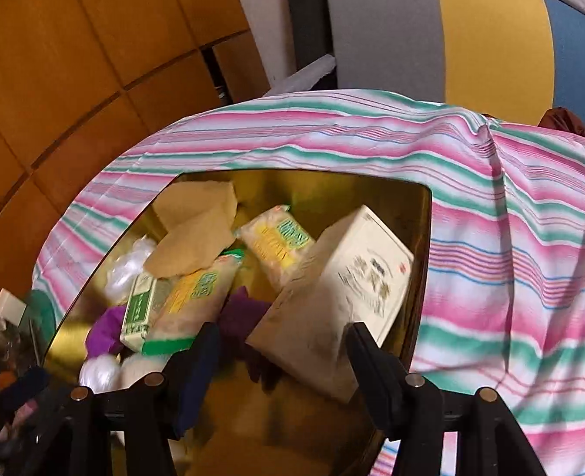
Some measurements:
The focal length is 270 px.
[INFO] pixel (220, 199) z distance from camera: 247 mm.
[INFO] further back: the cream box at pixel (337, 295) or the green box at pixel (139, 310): The green box.
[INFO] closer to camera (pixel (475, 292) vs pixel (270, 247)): Pixel (475, 292).
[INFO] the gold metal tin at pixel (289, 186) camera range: 246 mm.
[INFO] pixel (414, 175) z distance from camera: 237 mm.
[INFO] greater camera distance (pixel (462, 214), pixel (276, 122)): Pixel (276, 122).
